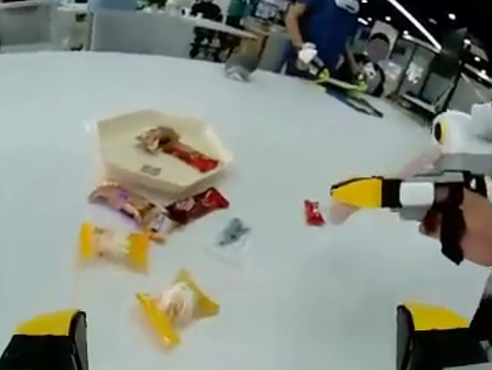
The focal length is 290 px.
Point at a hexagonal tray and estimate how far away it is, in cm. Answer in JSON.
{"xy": [199, 135], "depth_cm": 50.6}
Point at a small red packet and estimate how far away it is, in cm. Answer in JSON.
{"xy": [191, 208], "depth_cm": 34.9}
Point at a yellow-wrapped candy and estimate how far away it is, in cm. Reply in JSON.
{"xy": [169, 310], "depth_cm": 22.1}
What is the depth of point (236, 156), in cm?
51.7
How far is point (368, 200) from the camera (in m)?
0.249
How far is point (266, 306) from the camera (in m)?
0.273
